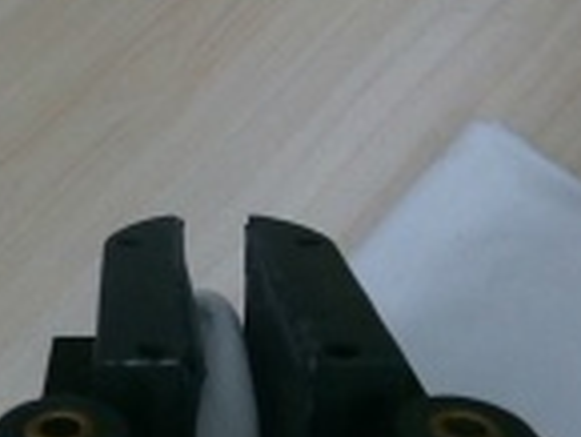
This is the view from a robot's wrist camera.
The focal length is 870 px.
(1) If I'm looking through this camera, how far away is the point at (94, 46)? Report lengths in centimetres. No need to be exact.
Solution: 28 cm
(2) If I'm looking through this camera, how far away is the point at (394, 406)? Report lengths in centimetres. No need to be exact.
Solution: 8 cm
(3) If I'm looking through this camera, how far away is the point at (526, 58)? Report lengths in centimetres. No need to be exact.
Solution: 28 cm
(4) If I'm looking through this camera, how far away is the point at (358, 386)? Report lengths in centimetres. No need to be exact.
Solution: 8 cm
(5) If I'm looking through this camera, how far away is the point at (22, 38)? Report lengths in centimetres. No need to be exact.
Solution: 28 cm
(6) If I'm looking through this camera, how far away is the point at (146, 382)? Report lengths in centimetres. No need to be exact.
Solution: 8 cm
